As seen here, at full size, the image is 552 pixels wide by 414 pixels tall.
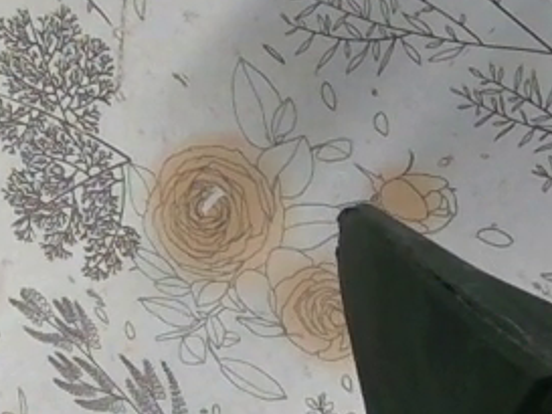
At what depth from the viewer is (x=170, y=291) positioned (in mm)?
262

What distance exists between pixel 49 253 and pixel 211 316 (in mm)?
55

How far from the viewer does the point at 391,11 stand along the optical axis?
230 millimetres

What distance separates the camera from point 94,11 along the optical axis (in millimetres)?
252

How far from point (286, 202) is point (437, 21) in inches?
2.47

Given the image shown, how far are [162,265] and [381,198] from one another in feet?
0.22

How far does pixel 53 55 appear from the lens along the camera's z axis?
0.26 metres

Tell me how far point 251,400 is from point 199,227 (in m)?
0.05

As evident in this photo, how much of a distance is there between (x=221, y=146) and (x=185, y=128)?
0.01 m

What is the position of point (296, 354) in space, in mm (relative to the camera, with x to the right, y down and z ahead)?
(4, 41, 254)

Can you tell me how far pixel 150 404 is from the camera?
27.0 centimetres

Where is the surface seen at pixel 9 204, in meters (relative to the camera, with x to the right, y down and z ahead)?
(-0.085, 0.000, 0.272)

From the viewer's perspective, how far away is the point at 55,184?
266 mm

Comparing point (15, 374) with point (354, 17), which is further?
point (15, 374)

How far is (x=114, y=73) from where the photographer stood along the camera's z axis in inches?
9.99

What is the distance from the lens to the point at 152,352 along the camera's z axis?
0.27 meters

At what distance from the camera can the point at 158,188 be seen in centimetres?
25.7

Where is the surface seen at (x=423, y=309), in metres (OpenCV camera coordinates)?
(0.017, 0.012, 0.111)

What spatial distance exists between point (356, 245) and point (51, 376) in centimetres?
16.8
